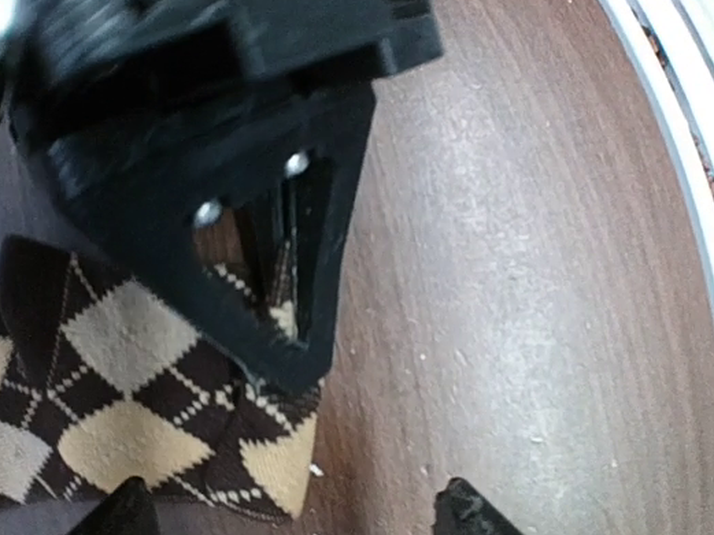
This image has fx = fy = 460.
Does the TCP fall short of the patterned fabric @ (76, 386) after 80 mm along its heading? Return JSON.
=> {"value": false}
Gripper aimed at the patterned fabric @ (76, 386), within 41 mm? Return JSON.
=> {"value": false}
